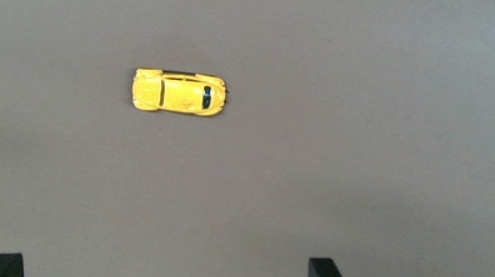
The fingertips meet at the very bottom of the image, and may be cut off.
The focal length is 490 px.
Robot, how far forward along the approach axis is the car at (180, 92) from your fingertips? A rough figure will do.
Roughly 37 centimeters.
